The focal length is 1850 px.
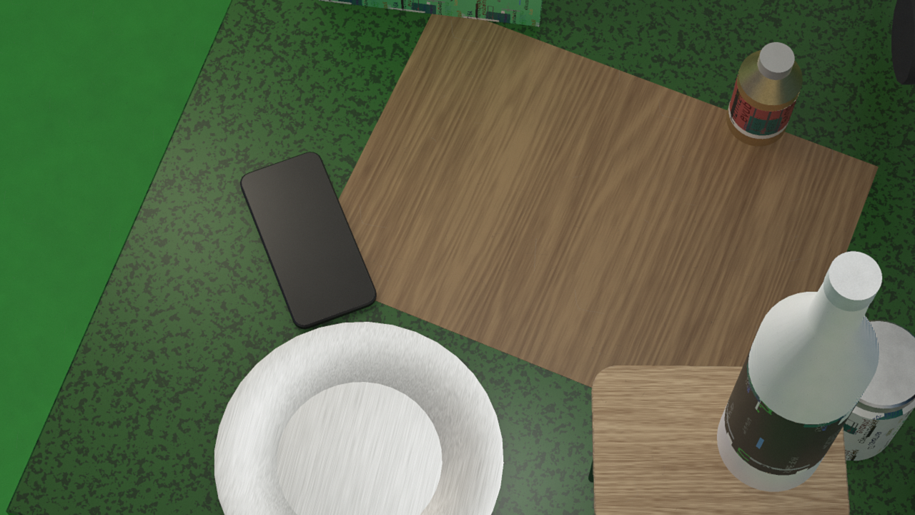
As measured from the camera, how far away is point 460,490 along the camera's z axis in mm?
1546

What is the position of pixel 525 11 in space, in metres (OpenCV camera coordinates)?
(0.063, -0.227, 1.715)

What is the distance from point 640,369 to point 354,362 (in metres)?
0.333

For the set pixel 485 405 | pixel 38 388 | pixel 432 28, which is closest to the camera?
pixel 485 405

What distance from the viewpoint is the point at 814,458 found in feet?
4.104

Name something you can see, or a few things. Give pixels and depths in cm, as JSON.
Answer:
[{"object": "bottle", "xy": [802, 378], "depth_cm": 112.6}]

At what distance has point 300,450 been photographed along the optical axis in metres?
1.566

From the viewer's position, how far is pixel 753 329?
5.301 ft

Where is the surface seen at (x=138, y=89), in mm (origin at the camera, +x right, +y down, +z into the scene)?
(-466, -246, 2707)

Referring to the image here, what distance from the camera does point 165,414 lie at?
158.2 centimetres

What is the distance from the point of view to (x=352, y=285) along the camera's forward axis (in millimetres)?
1621

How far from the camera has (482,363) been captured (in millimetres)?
1603

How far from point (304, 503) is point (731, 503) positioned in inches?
15.89

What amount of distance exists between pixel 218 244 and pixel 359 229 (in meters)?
0.126

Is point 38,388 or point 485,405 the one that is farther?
point 38,388

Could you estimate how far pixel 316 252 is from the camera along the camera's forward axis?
5.361 feet

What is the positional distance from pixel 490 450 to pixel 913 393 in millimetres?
350
